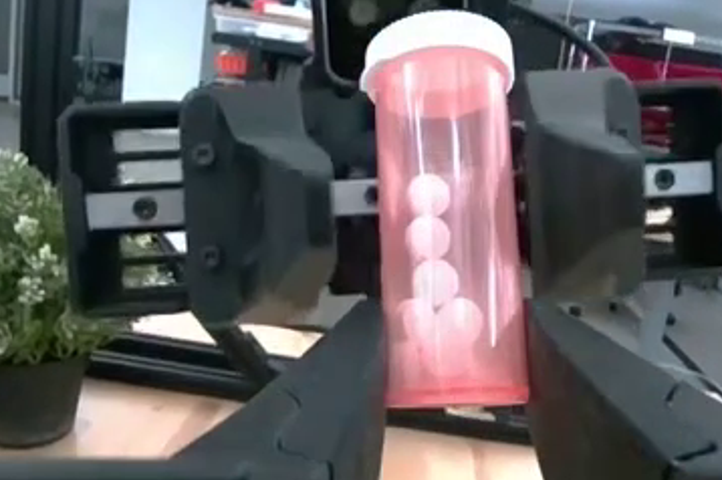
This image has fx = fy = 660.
The estimate for the length of the pink bottle is 2.5 inches.
Side to side, the width of the pink bottle is about 0.9 inches.
